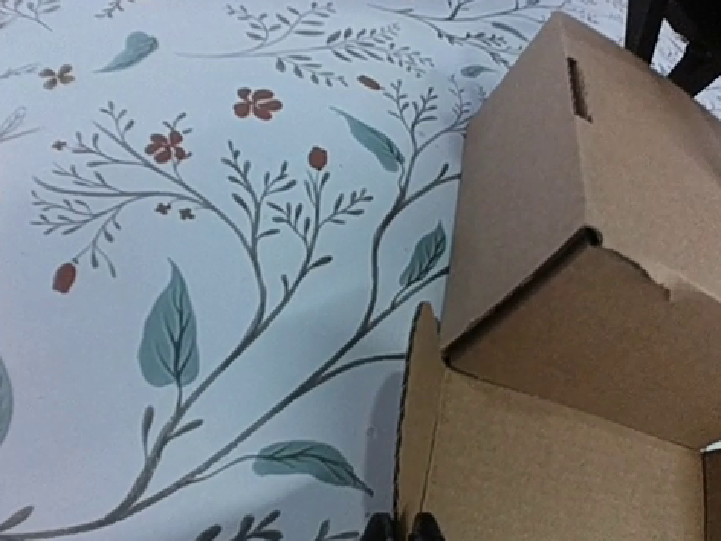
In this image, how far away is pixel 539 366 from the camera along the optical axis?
0.12 m

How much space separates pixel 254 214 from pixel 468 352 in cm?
6.8

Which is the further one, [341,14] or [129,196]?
[341,14]

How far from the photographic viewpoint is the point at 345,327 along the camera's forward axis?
0.13 metres

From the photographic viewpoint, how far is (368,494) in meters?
0.11

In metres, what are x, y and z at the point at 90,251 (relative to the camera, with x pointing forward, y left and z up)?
(0.119, 0.068, 0.005)

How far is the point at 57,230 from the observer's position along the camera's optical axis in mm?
118

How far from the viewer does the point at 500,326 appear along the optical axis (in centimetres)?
11.3

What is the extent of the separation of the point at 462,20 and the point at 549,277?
0.20 metres

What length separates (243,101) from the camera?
16.3 cm

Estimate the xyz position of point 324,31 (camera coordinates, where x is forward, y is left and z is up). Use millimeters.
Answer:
(199, 16, 98)

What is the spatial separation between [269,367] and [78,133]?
0.09 metres

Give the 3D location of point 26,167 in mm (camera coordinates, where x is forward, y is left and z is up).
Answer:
(123, 93, 28)

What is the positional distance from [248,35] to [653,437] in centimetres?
20.0

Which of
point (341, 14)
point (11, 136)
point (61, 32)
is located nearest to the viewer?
point (11, 136)

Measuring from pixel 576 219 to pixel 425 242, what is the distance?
0.07 meters

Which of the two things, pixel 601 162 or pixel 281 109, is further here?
pixel 281 109

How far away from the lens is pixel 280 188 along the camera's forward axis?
0.487 ft

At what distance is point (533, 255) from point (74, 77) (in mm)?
148

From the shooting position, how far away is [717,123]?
0.500 feet

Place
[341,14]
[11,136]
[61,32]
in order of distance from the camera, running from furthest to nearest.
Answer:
[341,14], [61,32], [11,136]

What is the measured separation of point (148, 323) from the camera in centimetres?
11.5

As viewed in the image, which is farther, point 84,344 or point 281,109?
point 281,109
